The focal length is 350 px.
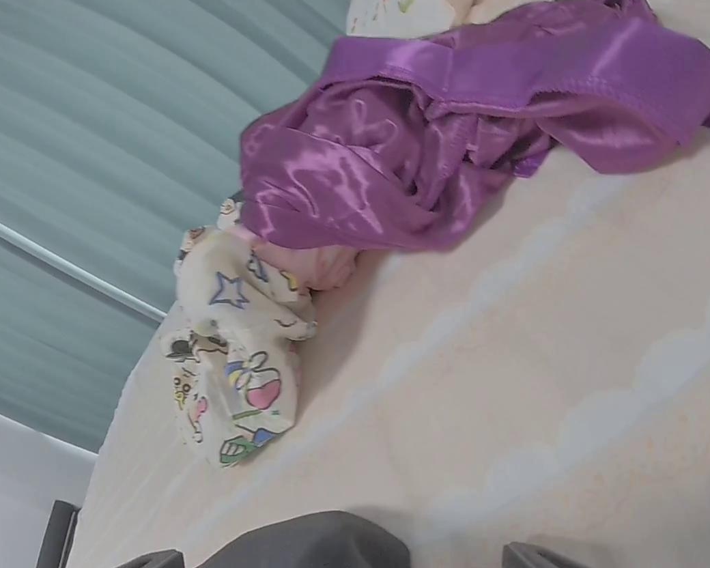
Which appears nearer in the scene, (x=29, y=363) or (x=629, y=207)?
(x=629, y=207)

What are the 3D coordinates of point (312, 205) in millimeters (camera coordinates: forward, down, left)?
(191, -42, 22)

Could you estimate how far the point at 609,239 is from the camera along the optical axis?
0.404 feet

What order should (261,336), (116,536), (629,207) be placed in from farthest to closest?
(116,536), (261,336), (629,207)

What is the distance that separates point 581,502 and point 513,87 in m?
0.16

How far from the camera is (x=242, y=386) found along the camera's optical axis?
7.50 inches

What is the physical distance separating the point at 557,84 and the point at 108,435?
1.63 meters

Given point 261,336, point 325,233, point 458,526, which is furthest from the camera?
point 325,233

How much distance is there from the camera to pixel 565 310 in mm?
120

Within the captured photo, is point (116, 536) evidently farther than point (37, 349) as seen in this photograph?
No

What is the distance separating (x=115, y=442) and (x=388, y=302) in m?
1.10

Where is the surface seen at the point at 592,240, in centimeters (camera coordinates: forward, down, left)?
(12.9, -2.1, -9.3)

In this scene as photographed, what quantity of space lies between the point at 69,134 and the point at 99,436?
204.5 centimetres

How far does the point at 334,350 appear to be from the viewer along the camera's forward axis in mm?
220

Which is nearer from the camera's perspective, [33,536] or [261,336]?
[261,336]

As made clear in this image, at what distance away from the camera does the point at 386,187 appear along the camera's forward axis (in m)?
0.17

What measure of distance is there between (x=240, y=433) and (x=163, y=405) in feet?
1.43

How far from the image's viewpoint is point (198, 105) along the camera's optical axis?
1297mm

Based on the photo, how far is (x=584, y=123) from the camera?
136 millimetres

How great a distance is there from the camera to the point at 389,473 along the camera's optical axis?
131 mm

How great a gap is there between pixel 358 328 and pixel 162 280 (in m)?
1.69

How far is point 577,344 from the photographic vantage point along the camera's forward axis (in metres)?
0.11

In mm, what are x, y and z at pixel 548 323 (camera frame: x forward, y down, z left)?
(122, 12, -71)
